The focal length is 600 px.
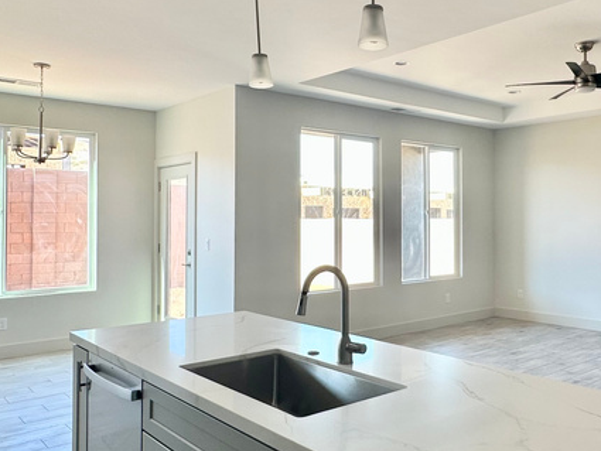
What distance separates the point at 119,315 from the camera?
703cm

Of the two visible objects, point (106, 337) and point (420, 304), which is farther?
point (420, 304)

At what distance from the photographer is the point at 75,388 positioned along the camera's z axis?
278cm

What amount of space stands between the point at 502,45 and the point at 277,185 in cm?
254

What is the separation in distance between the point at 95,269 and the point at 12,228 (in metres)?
0.89

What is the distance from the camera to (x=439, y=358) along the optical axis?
211 centimetres

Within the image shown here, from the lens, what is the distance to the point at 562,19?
4008mm

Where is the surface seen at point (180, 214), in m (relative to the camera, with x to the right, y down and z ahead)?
(-1.24, -0.14, 6.79)

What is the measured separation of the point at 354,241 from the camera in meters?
6.84

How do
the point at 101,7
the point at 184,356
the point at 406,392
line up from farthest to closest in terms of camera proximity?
1. the point at 101,7
2. the point at 184,356
3. the point at 406,392

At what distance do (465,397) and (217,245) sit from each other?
15.0 ft

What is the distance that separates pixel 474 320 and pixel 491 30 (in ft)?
14.8

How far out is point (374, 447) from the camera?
52.5 inches

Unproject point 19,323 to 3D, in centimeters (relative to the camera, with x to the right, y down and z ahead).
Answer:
(-272, 95, 647)

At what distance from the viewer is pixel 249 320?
3.00m

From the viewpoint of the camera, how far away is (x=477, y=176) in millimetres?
7932

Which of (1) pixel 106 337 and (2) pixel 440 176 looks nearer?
(1) pixel 106 337

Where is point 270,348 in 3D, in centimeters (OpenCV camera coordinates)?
(-10, 47, 238)

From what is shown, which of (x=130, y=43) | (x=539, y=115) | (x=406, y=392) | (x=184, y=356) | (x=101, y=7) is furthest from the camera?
(x=539, y=115)

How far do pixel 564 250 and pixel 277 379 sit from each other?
19.3ft

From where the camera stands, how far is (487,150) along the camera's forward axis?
804 cm

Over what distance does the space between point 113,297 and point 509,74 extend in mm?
4834
